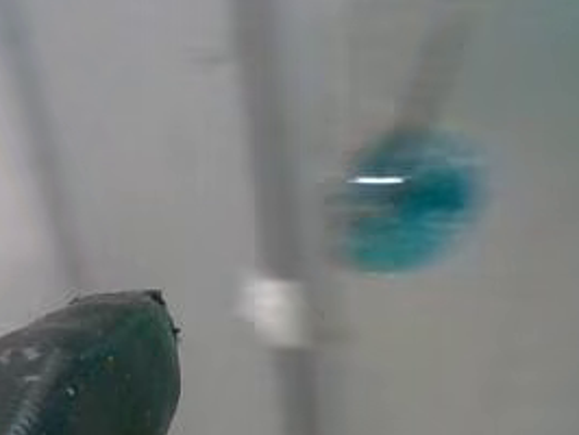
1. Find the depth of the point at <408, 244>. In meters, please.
Estimated at 0.396 meters.
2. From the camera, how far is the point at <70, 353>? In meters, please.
0.079 meters or so.
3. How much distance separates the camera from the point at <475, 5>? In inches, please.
14.4 inches.
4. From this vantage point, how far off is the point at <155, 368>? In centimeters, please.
Estimated at 9.7 centimeters.
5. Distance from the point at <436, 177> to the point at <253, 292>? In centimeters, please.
About 10.1 centimeters.
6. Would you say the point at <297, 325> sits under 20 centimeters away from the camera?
no
